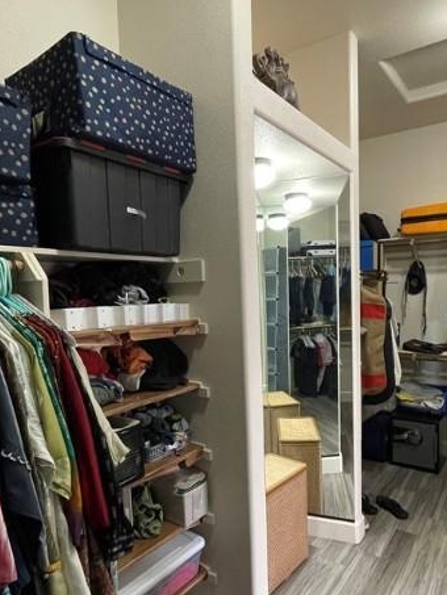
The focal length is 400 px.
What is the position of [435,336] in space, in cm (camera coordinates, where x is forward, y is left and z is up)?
(338, -186, -36)

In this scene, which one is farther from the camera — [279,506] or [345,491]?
[345,491]

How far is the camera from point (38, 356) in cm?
93

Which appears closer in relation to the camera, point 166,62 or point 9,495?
point 9,495

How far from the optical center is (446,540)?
83.8 inches

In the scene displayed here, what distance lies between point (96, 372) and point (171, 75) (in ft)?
3.56

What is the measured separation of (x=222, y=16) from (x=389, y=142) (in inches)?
107

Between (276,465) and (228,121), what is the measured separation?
1.61 metres

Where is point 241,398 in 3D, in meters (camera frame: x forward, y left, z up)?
(1.38, -0.07, -0.36)

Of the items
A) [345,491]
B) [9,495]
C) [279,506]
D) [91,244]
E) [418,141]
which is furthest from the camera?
[418,141]

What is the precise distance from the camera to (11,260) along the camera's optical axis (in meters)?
1.09

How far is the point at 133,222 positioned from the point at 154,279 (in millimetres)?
292

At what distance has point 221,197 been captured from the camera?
141 cm

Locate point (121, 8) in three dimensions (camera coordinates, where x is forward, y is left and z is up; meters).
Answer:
(1.72, 0.39, 1.14)

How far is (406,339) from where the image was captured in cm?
352

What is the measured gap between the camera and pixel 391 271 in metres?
3.63

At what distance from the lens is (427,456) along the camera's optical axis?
2.94 metres

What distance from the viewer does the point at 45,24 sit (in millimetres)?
1502

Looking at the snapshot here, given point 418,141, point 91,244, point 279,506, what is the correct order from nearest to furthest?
point 91,244 → point 279,506 → point 418,141

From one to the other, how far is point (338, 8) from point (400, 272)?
7.28 feet

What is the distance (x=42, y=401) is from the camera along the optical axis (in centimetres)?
92

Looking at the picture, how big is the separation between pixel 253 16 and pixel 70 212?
158 cm
